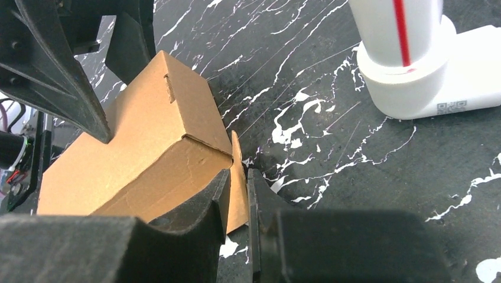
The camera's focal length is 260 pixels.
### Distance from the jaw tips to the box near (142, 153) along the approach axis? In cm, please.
2.0

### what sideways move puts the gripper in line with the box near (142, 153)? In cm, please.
left: 6.3

